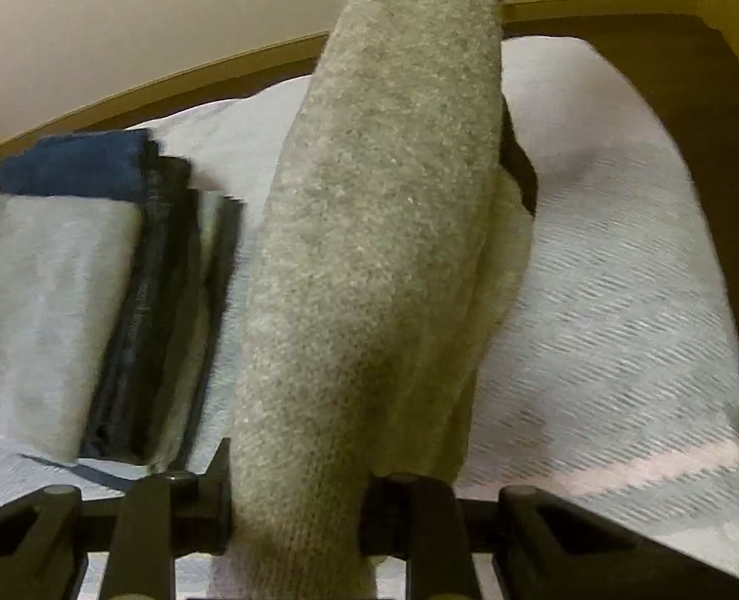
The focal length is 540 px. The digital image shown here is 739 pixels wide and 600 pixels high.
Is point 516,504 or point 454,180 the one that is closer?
point 516,504

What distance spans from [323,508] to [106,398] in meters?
0.353

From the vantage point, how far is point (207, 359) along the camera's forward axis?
0.494 m

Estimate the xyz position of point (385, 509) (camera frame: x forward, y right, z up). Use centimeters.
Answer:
(10.7, 0.4, -4.3)

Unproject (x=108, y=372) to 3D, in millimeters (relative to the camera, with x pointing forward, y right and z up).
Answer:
(402, -210, -56)

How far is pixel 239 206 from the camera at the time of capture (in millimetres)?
538

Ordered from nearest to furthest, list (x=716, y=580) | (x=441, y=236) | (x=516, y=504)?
(x=716, y=580), (x=516, y=504), (x=441, y=236)

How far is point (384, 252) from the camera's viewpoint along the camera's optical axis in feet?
0.399

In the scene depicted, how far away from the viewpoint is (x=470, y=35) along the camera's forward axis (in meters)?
0.137

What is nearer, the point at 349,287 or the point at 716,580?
the point at 716,580

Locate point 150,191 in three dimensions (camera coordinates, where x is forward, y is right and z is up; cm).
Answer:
(44.7, -18.9, 9.9)

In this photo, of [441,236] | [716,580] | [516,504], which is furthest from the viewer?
[441,236]

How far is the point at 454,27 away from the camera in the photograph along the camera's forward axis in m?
0.136

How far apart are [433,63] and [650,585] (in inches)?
4.92

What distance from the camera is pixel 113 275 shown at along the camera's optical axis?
16.36 inches

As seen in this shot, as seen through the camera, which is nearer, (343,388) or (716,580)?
(716,580)

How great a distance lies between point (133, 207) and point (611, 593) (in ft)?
1.497

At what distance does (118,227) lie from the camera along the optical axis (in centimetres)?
42.5

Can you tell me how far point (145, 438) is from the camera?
16.60 inches

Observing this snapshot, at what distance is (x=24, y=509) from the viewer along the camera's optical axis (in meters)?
0.078

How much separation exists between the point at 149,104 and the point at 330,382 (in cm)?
183.8

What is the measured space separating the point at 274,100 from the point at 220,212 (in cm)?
19.8

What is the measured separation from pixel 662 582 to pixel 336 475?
0.229ft
